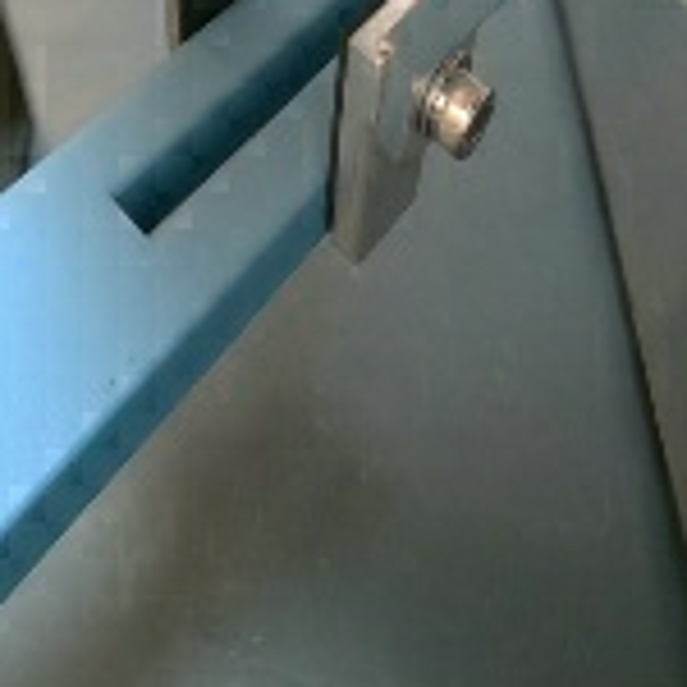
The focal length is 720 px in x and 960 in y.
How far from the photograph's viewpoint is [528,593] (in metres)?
0.21

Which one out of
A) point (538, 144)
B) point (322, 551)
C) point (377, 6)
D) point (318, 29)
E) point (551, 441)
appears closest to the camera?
point (377, 6)

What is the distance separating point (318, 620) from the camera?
20.4cm

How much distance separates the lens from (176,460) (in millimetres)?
215

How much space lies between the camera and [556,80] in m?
0.29

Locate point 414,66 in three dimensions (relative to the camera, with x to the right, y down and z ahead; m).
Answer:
(0.012, -0.034, 0.118)

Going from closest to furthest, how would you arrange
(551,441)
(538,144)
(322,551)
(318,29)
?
1. (318,29)
2. (322,551)
3. (551,441)
4. (538,144)

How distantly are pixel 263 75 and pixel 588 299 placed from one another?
0.484ft

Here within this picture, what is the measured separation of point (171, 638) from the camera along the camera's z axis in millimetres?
197

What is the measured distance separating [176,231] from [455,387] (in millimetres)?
130

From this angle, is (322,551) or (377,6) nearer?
(377,6)

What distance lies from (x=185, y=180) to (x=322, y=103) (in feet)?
0.10

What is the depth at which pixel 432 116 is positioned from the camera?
123mm

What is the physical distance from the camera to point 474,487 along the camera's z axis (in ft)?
0.73

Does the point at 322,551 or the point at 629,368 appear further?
the point at 629,368

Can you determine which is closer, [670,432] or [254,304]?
[254,304]

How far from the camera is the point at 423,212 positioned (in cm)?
25.8

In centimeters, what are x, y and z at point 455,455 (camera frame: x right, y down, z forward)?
(3.3, 2.5, 22.6)

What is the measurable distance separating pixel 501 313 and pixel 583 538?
58mm

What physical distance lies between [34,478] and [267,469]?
0.12 metres

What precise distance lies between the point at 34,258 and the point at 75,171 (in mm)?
16

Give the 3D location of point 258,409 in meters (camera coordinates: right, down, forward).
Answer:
(-0.027, 0.015, 0.224)

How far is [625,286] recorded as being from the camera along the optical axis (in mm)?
248
